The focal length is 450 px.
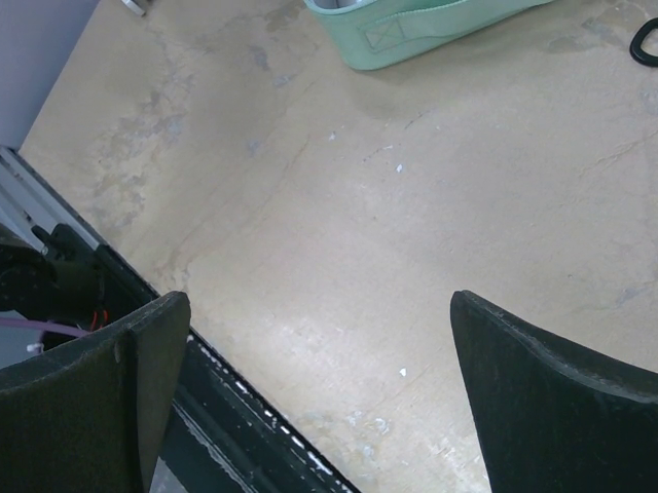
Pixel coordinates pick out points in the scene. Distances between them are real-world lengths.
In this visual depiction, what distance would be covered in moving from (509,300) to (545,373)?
25.3 cm

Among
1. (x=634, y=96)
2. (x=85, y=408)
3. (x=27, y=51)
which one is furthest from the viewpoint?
(x=27, y=51)

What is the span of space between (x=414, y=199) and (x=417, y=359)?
12.7 cm

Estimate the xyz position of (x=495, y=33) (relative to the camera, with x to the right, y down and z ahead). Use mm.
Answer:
(133, -171, 359)

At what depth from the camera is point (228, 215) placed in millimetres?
438

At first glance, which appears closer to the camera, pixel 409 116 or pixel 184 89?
pixel 409 116

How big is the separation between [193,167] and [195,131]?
0.040 metres

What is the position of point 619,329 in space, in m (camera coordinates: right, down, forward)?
(0.192, 0.055, 0.294)

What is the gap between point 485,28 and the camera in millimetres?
362

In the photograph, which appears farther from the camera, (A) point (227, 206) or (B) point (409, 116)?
(A) point (227, 206)

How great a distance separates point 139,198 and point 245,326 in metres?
0.199

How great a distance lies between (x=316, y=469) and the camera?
1.178 ft

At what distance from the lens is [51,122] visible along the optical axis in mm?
576

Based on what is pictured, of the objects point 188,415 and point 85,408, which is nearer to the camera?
point 85,408

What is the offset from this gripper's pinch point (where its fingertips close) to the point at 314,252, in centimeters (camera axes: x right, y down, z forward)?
(-1.0, -1.3, 24.5)

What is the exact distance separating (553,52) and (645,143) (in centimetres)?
9.5

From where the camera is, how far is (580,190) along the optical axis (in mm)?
317

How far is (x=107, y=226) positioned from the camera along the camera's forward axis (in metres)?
0.504

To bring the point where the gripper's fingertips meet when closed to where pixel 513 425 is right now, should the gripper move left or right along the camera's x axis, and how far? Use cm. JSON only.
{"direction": "right", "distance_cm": 4.6}

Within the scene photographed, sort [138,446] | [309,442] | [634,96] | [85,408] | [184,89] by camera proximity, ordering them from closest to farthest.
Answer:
1. [85,408]
2. [138,446]
3. [634,96]
4. [309,442]
5. [184,89]

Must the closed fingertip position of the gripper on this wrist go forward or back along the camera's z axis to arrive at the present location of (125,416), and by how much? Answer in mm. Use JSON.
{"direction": "back", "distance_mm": 48}

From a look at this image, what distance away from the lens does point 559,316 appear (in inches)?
12.20

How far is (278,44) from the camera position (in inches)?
17.50

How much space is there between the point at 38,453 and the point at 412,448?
1.021 ft

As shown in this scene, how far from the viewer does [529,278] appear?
321mm

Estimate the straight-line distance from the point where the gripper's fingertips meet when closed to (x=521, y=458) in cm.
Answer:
7.5

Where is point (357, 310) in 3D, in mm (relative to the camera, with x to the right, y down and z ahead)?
(23, 53, 370)
